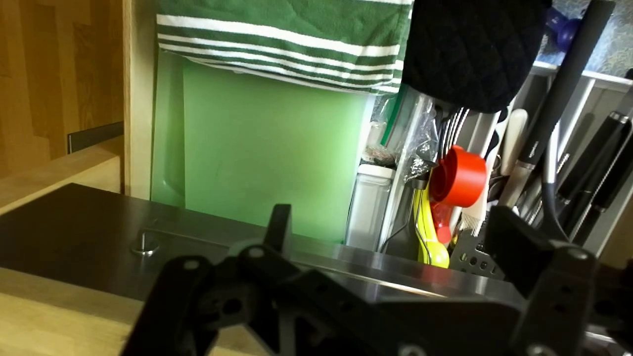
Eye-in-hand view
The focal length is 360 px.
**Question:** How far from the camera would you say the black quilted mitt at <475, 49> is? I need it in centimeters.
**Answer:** I'd say 47.8 cm.

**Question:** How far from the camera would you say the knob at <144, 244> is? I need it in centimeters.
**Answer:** I'd say 37.2 cm.

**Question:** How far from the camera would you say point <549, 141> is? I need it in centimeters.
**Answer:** I'd say 52.4 cm.

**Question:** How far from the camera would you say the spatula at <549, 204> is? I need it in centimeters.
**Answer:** I'd say 54.4 cm.

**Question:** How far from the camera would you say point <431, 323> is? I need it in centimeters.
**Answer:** I'd say 8.8 cm.

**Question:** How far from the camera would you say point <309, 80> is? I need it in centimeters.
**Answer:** I'd say 47.5 cm.

